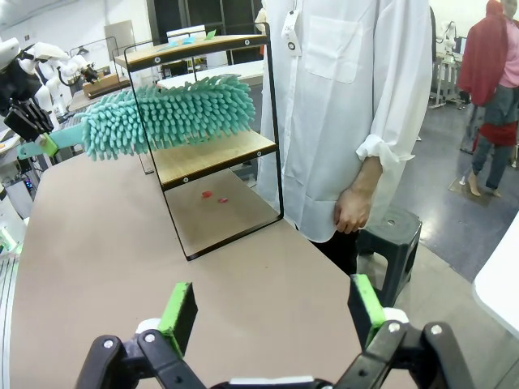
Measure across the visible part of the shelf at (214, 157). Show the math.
Physical span ≈ 20.1 cm
Edges: (158, 170), (275, 144)
Span in the image = √((275 - 158)² + (170 - 144)²) = 120 px
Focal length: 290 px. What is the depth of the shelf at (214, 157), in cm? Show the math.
Depth = focal length · physical span / span in the image = 290 · 20.1 / 120 = 48.6 cm
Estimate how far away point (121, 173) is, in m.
0.819
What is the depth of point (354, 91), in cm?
50.5
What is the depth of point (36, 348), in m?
0.345
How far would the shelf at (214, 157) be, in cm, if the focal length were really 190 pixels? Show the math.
Depth = focal length · physical span / span in the image = 190 · 20.1 / 120 = 31.8 cm
